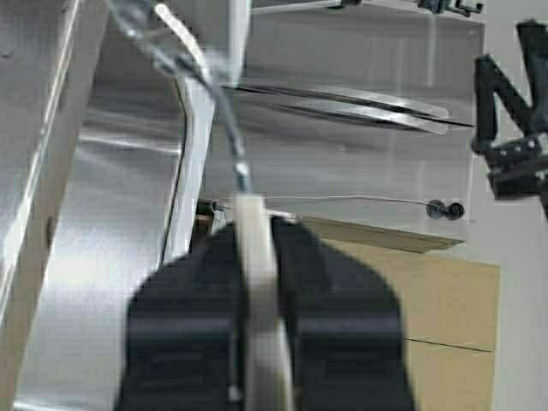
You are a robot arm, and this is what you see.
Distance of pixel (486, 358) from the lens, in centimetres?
227.1 centimetres.
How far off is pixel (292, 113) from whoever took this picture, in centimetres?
197.1 centimetres.
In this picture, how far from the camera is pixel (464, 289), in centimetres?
231.5 centimetres.
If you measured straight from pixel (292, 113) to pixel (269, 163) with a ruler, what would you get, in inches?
7.6 inches.
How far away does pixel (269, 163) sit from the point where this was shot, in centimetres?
196.8 centimetres.
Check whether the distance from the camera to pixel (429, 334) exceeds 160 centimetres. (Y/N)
Y.
